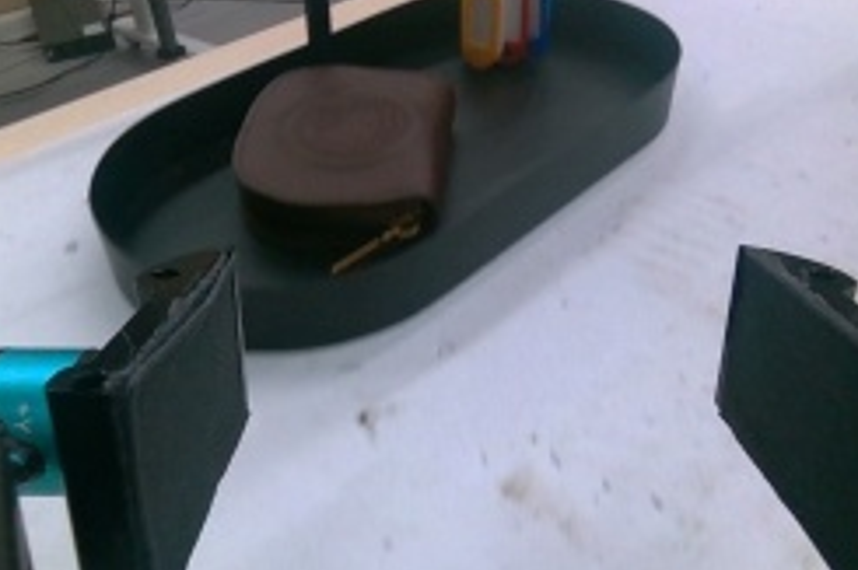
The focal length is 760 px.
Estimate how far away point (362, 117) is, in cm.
32.0
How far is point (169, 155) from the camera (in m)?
0.337
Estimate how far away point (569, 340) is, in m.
0.259
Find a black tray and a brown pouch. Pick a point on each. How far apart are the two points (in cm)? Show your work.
Black tray: pixel (562, 113), depth: about 37.5 cm
Brown pouch: pixel (341, 152), depth: about 30.1 cm
Gap in the image plane: about 10.7 cm
Depth gap = 37.5 - 30.1 = 7.4 cm
Total distance = sqrt(gap in the image plane^2 + depth gap^2) = sqrt(10.7^2 + 7.4^2) = 13.0 cm
